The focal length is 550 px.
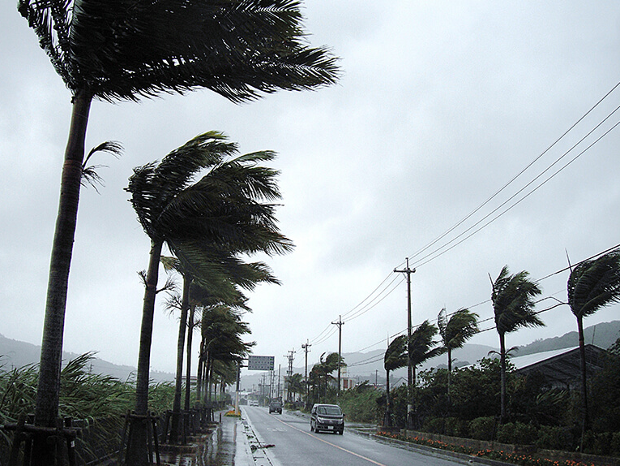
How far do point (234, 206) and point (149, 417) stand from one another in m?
4.46

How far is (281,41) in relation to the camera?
6.28 meters

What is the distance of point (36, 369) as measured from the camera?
30.4ft

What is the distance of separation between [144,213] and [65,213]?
154 inches

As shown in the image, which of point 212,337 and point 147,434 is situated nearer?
point 147,434

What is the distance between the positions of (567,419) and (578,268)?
504cm

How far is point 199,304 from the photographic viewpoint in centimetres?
2438

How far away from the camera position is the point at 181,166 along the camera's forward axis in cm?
1099

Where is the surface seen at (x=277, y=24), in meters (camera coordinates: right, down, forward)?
(-0.36, -2.28, 6.03)

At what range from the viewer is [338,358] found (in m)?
63.3

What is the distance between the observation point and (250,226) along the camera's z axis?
446 inches

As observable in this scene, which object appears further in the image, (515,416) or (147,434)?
(515,416)

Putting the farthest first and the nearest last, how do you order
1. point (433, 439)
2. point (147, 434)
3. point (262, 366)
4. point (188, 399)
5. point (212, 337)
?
1. point (262, 366)
2. point (212, 337)
3. point (433, 439)
4. point (188, 399)
5. point (147, 434)

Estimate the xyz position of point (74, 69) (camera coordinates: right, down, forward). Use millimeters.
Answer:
(-2740, -1903, 6344)

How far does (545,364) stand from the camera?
26.6 metres

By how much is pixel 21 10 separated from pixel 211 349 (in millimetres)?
33607

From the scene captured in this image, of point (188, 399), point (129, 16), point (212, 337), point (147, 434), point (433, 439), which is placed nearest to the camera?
point (129, 16)

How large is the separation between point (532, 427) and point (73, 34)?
62.9 feet

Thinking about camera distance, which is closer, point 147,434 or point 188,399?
point 147,434

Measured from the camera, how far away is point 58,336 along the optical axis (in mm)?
6139

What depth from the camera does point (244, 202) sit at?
37.9 ft

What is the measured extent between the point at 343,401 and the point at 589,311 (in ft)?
163

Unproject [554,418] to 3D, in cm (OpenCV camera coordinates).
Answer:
(946, 717, 2148)
